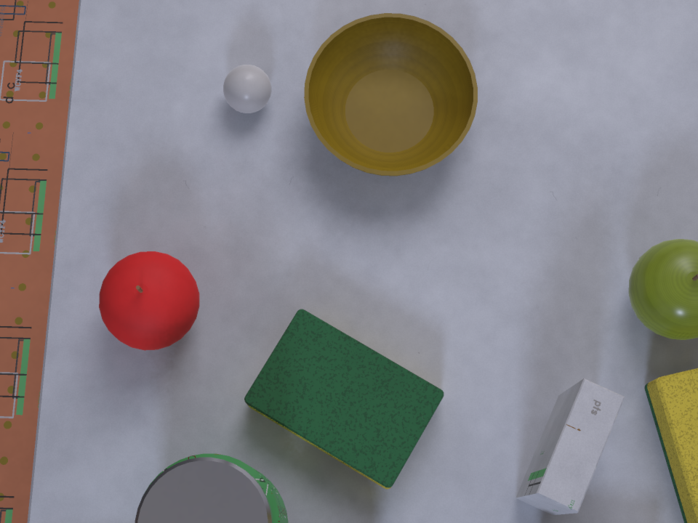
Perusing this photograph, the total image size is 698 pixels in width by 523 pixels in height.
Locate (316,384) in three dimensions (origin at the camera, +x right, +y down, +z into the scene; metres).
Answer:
(-0.021, 0.079, 0.713)

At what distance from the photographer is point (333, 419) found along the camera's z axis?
70.8 cm

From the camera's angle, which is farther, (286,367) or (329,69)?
(329,69)

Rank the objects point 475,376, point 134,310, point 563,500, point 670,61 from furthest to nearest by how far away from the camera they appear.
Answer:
point 670,61 > point 475,376 > point 134,310 > point 563,500

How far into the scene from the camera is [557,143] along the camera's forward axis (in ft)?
2.56

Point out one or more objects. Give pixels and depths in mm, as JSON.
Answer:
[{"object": "ball", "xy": [247, 88], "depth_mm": 758}, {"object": "sponge", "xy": [344, 398], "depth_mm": 711}]

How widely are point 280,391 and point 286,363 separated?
0.02 metres

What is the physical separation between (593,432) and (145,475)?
0.956ft

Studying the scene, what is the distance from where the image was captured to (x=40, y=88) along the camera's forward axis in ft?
4.74

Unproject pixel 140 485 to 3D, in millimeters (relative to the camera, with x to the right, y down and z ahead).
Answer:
(-137, 147, 727)

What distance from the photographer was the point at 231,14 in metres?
0.81

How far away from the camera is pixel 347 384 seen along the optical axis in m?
0.71

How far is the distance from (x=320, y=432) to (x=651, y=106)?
1.084ft

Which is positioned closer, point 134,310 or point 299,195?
point 134,310

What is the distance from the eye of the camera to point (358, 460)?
70.1cm

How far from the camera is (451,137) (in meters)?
0.76

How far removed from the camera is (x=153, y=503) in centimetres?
61.9

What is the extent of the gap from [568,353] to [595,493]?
0.307 feet
